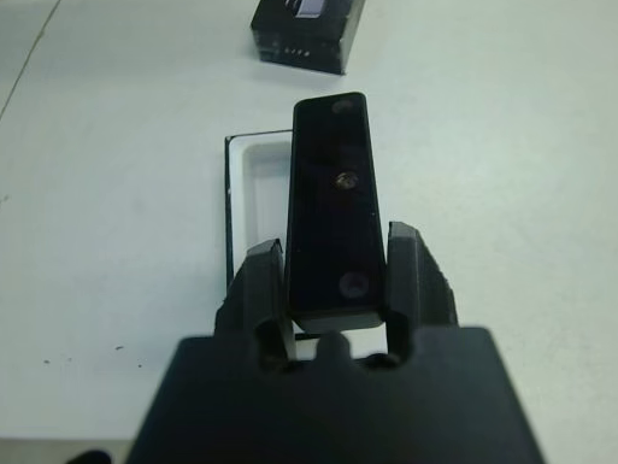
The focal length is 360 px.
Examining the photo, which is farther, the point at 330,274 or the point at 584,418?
the point at 584,418

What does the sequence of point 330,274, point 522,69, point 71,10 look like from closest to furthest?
point 330,274, point 522,69, point 71,10

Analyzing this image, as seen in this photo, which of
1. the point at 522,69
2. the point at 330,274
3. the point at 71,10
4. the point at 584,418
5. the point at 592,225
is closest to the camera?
the point at 330,274

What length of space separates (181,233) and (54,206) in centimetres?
7.4

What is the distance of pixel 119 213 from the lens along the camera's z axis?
0.672 ft

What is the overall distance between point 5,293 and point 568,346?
283 mm

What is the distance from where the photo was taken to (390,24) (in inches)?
9.24

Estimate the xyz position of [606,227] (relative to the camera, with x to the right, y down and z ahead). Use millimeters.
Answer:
(157, -3, 175)

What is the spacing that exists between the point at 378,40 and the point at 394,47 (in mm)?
11

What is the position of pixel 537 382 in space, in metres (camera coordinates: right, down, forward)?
(0.106, 0.070, 0.153)

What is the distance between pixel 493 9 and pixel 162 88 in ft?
0.718

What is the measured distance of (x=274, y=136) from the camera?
0.623ft

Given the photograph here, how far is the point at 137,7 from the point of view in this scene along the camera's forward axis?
0.845 feet

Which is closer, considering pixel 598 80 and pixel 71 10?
pixel 598 80

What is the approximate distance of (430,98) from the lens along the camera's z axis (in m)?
0.213

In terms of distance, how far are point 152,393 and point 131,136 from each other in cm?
14.3

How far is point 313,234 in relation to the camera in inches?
4.31

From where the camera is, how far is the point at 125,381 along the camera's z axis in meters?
0.173

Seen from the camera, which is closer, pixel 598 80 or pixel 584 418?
pixel 584 418

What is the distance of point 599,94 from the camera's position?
204 mm

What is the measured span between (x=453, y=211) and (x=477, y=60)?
0.105 meters

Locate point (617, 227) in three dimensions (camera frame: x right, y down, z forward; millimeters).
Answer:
(163, -3, 175)

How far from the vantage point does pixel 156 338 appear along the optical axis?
0.587 ft
